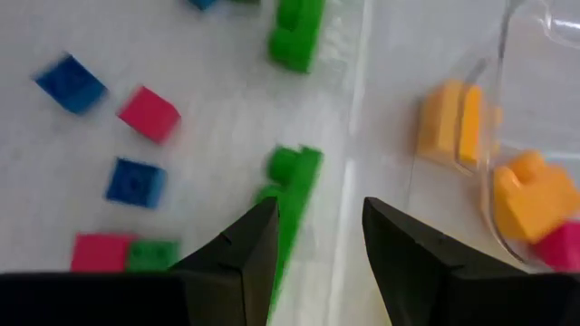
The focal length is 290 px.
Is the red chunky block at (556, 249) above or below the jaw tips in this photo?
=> below
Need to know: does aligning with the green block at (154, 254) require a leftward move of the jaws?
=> yes
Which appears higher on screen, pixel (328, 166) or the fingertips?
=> pixel (328, 166)
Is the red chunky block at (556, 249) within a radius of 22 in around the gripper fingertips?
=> yes
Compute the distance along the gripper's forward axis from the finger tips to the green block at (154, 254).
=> 3.0 in
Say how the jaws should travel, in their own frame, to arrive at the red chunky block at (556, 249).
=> right by 8.4 in, down by 3.8 in, forward by 4.2 in
